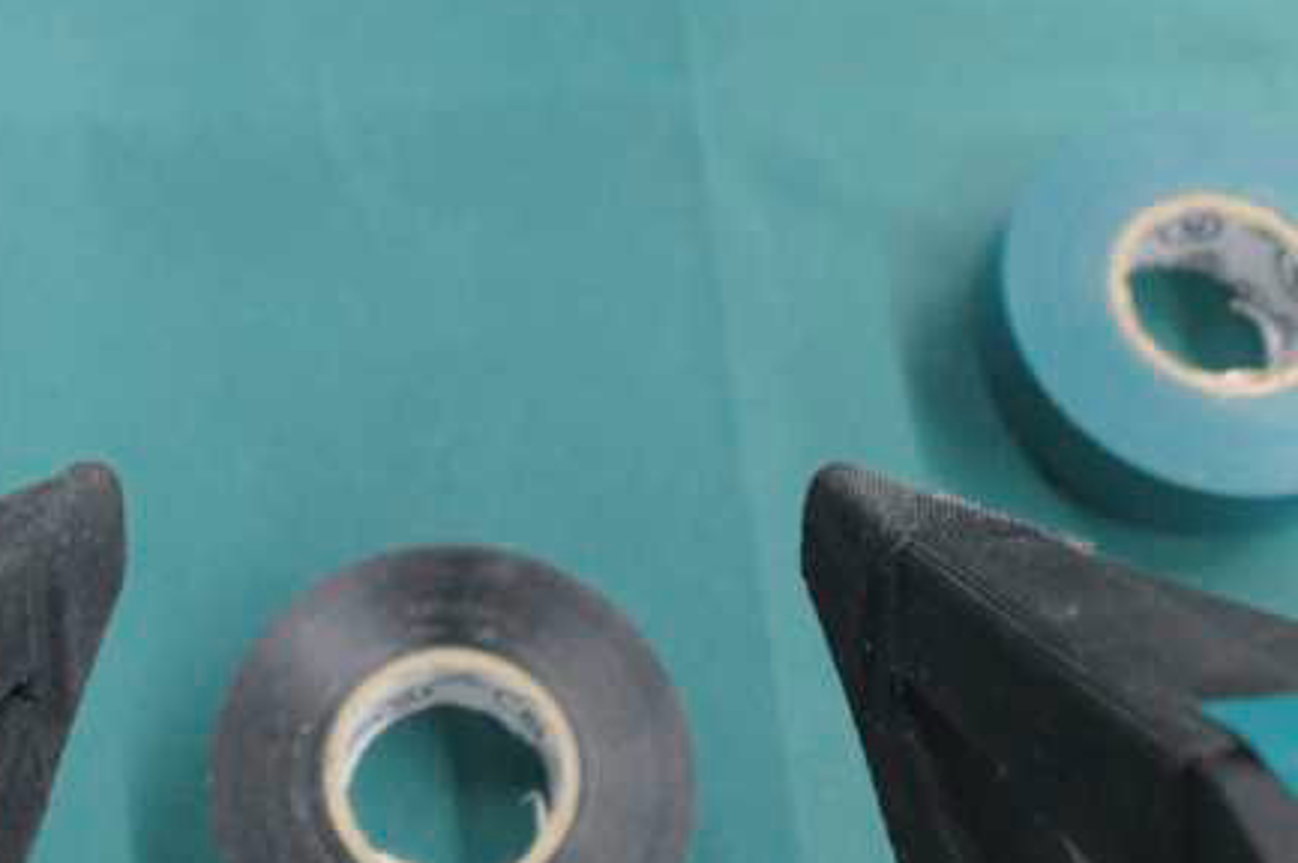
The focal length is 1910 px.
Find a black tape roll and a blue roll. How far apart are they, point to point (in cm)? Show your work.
Black tape roll: pixel (478, 627), depth ~ 28.5 cm
Blue roll: pixel (1164, 438), depth ~ 29.8 cm
Gap across the image ~ 11.1 cm
Depth gap = 29.8 - 28.5 = 1.3 cm
Total distance = sqrt(gap across the image**2 + depth gap**2) = sqrt(11.1**2 + 1.3**2) = 11.2 cm
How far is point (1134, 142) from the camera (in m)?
0.321
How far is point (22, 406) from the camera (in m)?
0.317
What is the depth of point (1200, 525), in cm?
30.5
